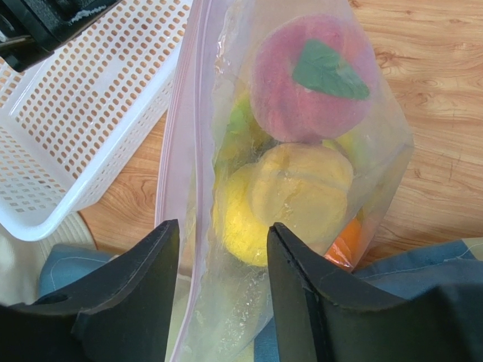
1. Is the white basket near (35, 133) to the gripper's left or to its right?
Left.
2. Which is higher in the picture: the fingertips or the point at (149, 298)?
The fingertips.
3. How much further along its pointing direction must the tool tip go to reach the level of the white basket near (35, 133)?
Approx. 0.277m.
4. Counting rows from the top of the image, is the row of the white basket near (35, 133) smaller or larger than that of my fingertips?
Smaller.
